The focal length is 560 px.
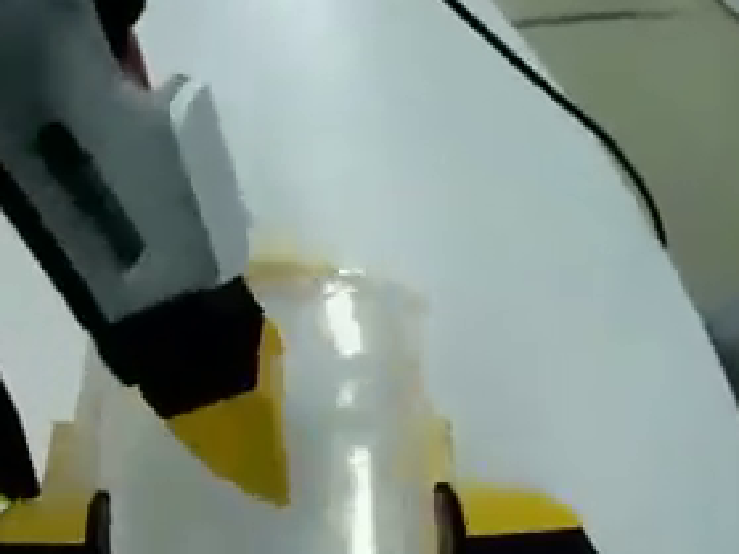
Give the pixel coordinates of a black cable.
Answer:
(467,17)

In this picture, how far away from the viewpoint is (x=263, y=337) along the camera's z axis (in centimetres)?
10.2

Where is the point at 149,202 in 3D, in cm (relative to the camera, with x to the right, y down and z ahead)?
(-3.1, -1.1, 7.6)

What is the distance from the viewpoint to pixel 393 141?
1.073 ft

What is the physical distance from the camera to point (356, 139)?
13.04 inches

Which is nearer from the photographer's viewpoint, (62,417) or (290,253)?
(62,417)

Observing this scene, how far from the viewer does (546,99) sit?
0.345 metres

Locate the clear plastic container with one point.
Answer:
[340, 388]

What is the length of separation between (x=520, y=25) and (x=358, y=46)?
5.834ft

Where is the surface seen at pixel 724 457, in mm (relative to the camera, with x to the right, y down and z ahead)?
(157, 79, 199)

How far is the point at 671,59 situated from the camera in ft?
5.725

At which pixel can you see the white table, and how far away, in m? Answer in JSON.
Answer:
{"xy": [467, 123], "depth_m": 0.334}

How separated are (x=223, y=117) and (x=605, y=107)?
5.125 ft

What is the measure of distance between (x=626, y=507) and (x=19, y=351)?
295 mm

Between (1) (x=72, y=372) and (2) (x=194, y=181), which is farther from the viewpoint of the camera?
(1) (x=72, y=372)

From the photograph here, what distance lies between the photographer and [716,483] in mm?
193

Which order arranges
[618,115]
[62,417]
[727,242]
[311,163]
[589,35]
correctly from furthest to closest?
[589,35] → [618,115] → [727,242] → [311,163] → [62,417]

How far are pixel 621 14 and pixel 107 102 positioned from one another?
238.6cm

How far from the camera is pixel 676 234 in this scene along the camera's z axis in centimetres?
129.8

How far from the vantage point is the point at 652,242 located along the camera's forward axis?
0.883 feet
